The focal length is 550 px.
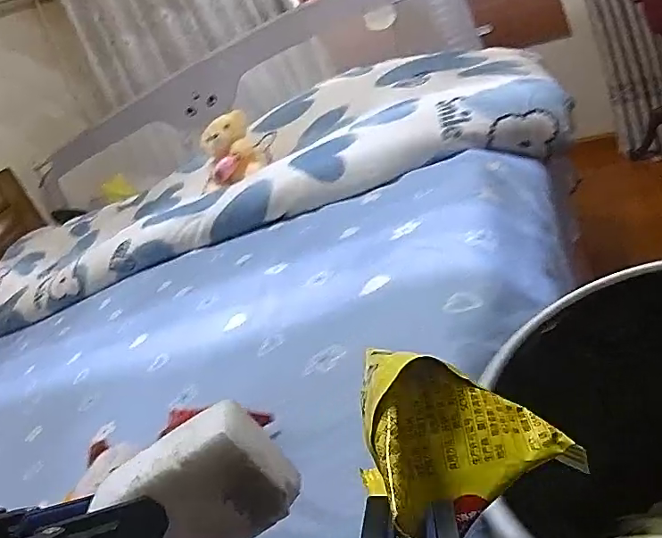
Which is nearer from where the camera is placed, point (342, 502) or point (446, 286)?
point (342, 502)

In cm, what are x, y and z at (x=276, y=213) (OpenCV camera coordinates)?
(-11.3, -11.5, 112.9)

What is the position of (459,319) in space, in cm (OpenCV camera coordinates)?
(11.6, 4.5, 48.6)

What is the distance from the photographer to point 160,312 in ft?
3.241

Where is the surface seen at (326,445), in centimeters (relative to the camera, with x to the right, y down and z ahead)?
(-0.5, 13.1, 39.7)

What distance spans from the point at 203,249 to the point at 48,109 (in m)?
1.847

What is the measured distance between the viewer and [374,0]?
147.6 centimetres

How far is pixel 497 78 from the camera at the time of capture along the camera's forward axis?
1059 millimetres

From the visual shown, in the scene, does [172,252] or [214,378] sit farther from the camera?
[172,252]

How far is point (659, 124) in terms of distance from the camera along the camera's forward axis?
185.6 centimetres

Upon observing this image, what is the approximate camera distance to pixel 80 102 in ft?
8.694

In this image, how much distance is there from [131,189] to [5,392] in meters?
1.099

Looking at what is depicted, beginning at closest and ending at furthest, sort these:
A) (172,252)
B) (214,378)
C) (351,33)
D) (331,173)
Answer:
1. (214,378)
2. (331,173)
3. (172,252)
4. (351,33)

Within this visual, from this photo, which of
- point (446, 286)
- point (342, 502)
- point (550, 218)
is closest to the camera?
point (342, 502)

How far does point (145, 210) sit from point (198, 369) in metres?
1.041

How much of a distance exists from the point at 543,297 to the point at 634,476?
0.315 metres

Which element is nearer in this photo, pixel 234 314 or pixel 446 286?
pixel 446 286

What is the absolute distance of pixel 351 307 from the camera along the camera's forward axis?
0.602 metres

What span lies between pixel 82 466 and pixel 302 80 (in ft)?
4.519

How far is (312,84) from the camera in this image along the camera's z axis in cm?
169.2

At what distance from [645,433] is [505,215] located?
46.6 centimetres

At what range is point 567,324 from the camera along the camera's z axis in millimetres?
260

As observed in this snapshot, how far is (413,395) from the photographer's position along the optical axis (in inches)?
5.16
